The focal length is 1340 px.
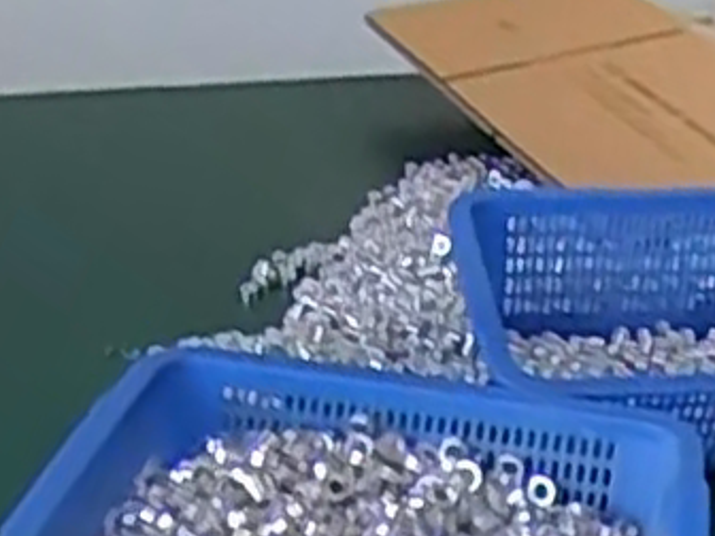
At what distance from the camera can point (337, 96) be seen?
4.437 ft

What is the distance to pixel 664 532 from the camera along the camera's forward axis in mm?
665

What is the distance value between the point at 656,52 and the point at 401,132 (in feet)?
0.887

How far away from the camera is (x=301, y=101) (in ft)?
4.413

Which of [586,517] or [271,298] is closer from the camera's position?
[586,517]

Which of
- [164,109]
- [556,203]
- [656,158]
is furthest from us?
[164,109]

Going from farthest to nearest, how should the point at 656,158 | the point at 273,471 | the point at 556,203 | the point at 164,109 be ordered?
the point at 164,109
the point at 656,158
the point at 556,203
the point at 273,471

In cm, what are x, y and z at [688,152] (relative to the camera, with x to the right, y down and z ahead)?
(27.5, -9.7, 109.6)

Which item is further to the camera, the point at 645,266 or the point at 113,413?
the point at 645,266

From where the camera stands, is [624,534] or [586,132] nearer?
[624,534]

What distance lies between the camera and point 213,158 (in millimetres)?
1282

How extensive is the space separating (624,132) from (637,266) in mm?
215

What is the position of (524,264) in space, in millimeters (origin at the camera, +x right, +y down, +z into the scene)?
(116, -2, 930)

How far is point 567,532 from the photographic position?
68.1cm

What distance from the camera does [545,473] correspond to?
2.350 feet

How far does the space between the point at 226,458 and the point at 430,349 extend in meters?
0.247

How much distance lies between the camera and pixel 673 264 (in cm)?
94.0

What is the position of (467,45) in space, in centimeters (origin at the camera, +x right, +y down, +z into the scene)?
(10.7, -21.9, 131.3)

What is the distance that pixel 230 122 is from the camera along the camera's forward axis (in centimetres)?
131.7

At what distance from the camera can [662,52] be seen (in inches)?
48.34

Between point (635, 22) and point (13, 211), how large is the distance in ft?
1.967

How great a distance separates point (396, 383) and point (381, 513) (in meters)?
0.075

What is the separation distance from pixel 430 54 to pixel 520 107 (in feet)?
0.612
